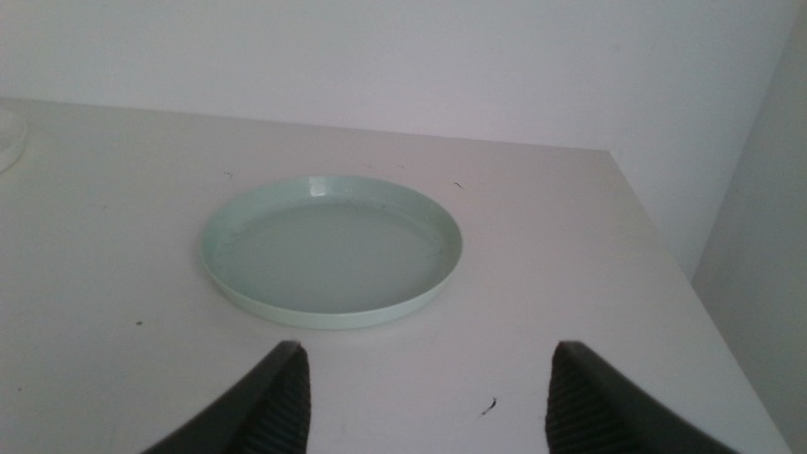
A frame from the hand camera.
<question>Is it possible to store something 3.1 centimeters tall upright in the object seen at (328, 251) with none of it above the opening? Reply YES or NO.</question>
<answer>NO.</answer>
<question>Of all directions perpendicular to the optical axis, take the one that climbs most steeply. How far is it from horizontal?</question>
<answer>60°.</answer>
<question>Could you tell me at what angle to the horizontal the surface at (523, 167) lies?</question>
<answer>0°.</answer>
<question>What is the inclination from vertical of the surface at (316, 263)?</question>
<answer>89°.</answer>
